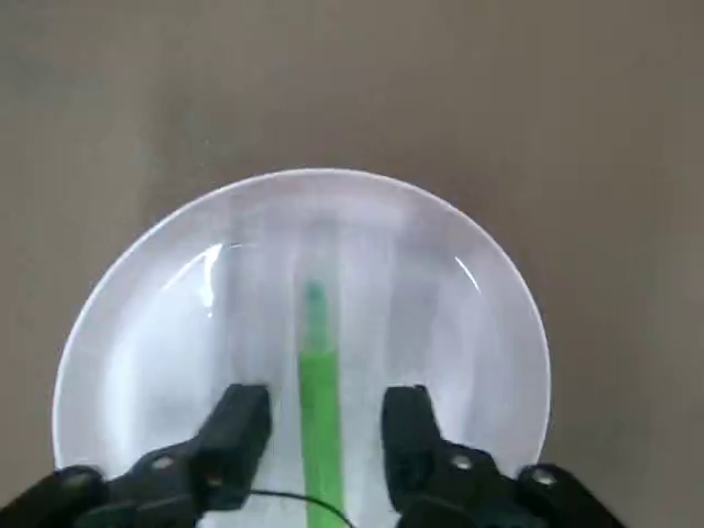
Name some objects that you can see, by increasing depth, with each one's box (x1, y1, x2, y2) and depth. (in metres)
- white plate: [53, 169, 550, 527]; 0.162 m
- green marker: [298, 282, 344, 528]; 0.174 m

